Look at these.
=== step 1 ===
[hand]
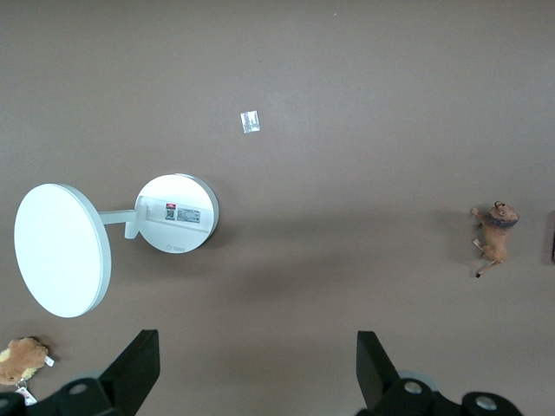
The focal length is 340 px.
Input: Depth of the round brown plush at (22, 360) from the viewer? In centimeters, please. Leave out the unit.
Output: 54.6
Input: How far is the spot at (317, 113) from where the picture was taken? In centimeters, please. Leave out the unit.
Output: 49.7
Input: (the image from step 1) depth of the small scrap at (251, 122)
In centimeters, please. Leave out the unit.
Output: 50.1
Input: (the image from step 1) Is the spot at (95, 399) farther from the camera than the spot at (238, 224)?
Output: Nope
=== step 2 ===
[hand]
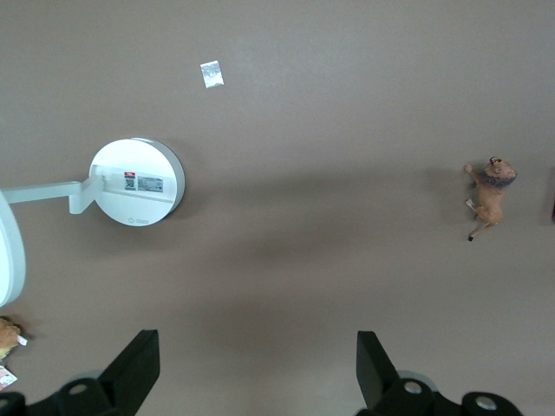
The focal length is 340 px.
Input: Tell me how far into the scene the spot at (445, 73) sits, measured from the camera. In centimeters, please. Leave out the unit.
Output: 43.0
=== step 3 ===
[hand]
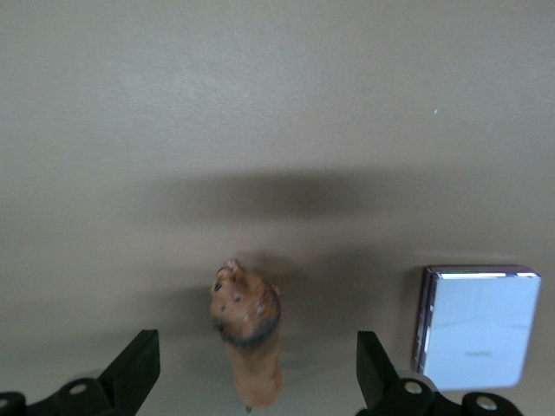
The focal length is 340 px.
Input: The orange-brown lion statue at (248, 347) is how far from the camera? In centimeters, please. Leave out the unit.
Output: 16.6
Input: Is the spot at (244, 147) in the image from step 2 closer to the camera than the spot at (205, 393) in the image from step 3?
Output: Nope
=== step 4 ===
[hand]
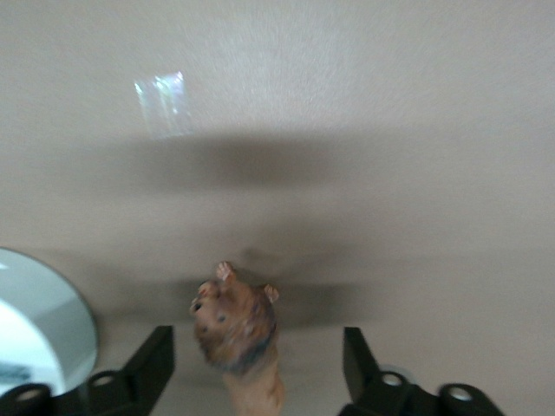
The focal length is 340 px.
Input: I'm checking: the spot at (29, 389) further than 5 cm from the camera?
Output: Yep
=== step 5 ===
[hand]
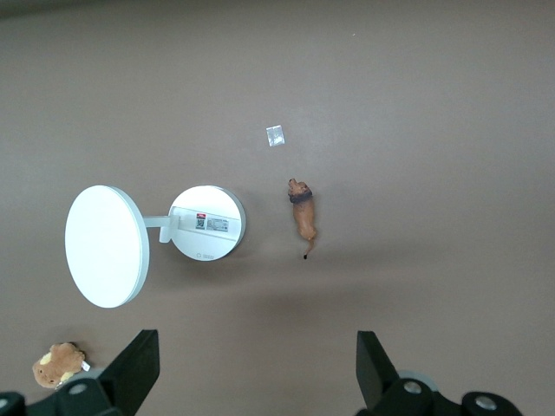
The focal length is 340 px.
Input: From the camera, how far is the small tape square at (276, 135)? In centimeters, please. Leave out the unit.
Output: 53.3
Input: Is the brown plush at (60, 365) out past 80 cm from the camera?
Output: Nope
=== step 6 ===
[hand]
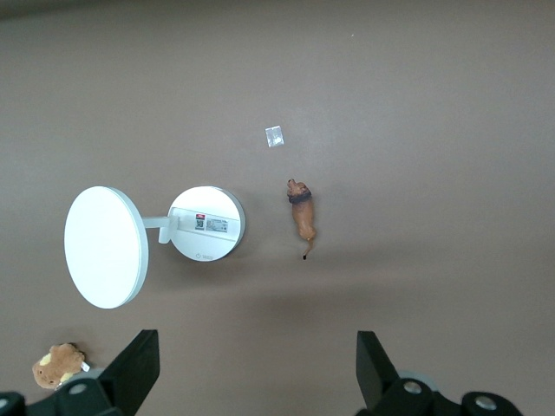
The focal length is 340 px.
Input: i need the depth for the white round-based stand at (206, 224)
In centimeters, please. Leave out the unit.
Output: 52.9
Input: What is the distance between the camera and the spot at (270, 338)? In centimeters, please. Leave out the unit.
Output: 56.1
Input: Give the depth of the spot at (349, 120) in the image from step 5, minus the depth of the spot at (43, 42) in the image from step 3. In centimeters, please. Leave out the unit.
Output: 33.7
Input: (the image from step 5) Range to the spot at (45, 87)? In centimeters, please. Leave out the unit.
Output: 56.2
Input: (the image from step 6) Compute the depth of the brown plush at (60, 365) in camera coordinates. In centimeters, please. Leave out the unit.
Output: 57.5
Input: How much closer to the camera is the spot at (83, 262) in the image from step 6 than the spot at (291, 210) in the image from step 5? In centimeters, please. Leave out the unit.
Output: 20.8
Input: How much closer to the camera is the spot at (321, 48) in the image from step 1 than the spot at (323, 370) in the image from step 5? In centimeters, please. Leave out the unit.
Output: 7.3
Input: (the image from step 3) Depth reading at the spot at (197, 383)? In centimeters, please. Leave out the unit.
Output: 23.6
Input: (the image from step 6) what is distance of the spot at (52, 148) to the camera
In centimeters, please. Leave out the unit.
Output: 57.0
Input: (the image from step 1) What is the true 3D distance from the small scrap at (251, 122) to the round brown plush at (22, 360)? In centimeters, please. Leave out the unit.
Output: 53.7
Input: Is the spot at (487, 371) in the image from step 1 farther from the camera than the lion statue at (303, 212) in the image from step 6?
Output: Yep
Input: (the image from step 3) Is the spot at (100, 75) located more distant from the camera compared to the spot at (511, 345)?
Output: Nope
